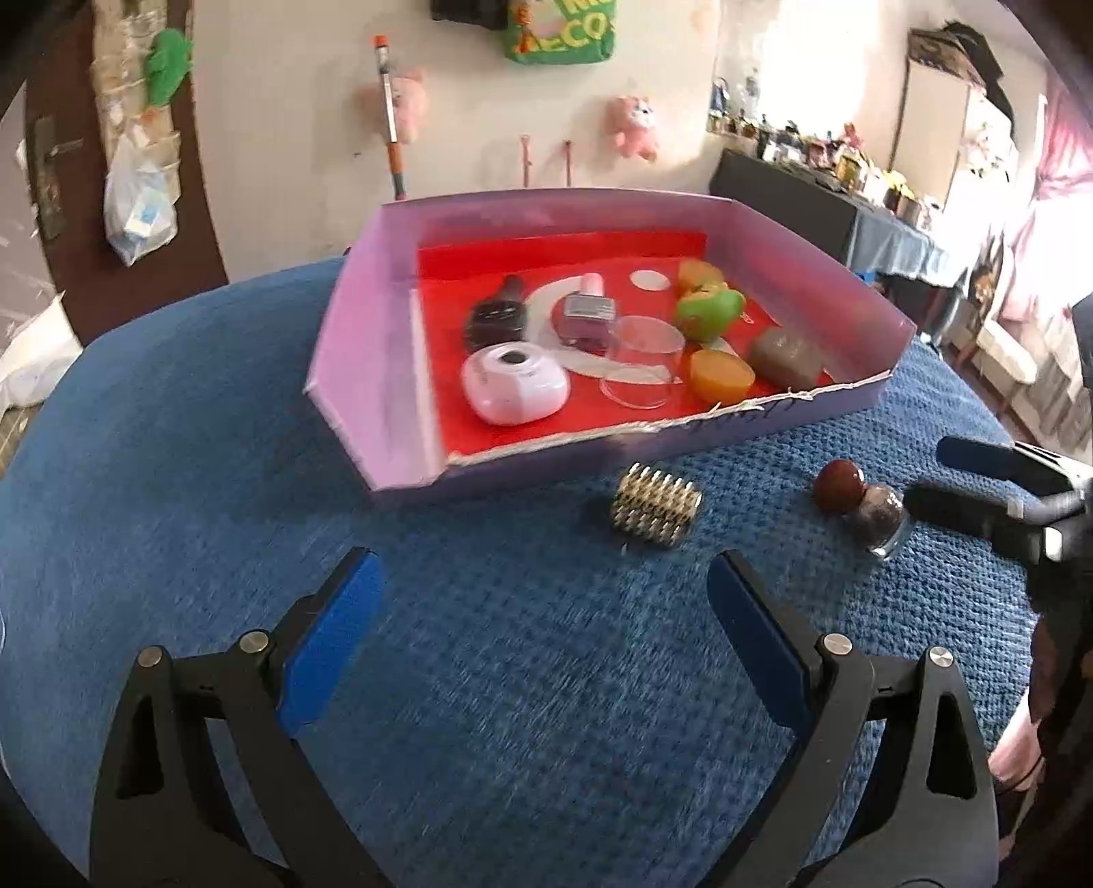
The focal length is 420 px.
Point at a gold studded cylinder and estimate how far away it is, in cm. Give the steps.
Pixel: (654, 507)
Edge pixels: (642, 538), (667, 473)
Span in the image = sqrt((667 - 642)**2 + (538 - 473)**2) = 70 px
Physical span ~ 2.6 cm
Distance from the camera = focal length * physical span / span in the image = 420 * 2.6 / 70 = 15.6 cm
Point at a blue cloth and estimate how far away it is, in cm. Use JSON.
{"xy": [548, 710], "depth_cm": 11.2}
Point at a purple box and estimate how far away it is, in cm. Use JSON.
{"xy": [871, 340], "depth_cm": 21.5}
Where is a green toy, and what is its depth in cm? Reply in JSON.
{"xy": [708, 309], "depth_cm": 23.6}
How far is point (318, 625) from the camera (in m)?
0.07
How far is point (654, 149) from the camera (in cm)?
112.9
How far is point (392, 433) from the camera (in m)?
0.19
